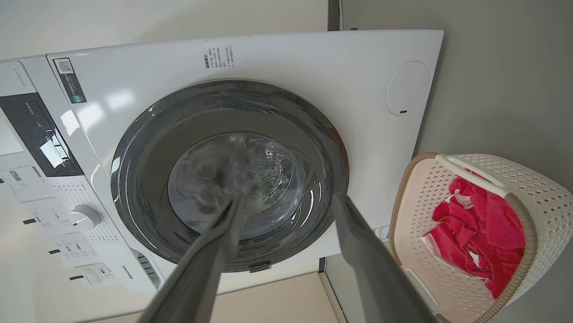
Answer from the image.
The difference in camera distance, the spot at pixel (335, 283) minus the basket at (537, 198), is 126.3 cm.
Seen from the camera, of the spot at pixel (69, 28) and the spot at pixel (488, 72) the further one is the spot at pixel (69, 28).
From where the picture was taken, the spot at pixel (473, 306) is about 42.8 cm away.
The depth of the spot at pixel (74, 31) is 64.2 cm.
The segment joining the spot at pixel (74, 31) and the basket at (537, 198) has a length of 113.0 cm.
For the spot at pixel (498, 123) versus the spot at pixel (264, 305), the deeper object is the spot at pixel (264, 305).
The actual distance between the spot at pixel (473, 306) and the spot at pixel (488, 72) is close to 44.0 cm.
